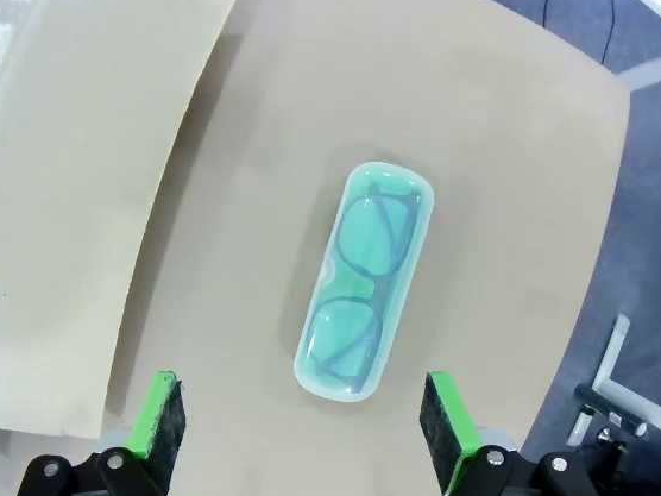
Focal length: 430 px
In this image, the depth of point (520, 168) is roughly 30.5 centimetres.
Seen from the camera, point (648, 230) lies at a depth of 119.7 centimetres.
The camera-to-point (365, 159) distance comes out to 29.6 centimetres.
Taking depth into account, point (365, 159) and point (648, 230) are 140.3 centimetres apart.
